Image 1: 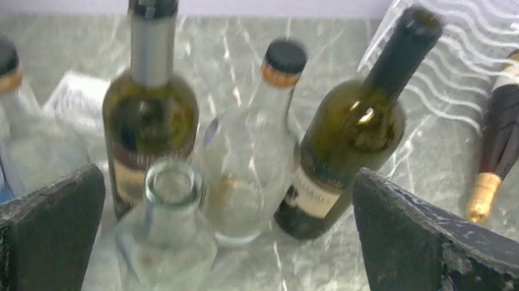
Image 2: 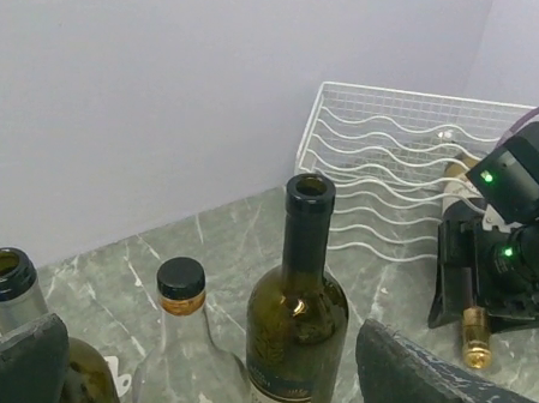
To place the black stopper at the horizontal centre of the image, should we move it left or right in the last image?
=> Right
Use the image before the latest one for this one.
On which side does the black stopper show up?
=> Left
